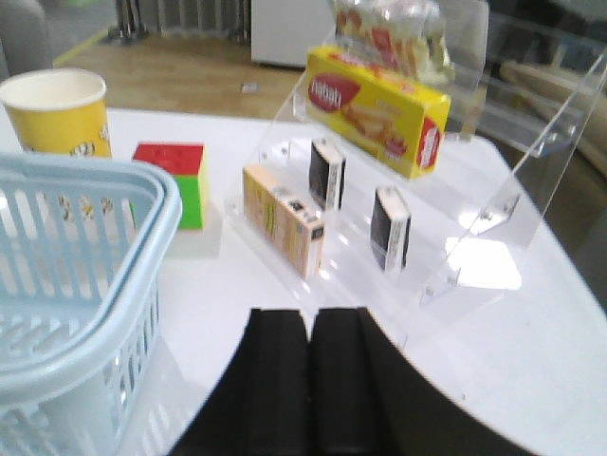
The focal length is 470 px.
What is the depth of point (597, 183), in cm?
111.4
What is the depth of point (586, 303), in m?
0.577
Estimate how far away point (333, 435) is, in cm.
7.3
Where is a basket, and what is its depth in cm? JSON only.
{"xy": [89, 225], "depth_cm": 43.8}
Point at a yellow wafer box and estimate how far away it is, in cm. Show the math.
Position in the image: (391, 114)
Edge pixels: (356, 143), (389, 70)
Size in pixels = sqrt((389 - 356)^2 + (143 - 70)^2) = 80 px
Real size: about 8.7 cm
Distance from the camera = focal length * real size / size in pixels = 470 * 8.7 / 80 = 51.1 cm
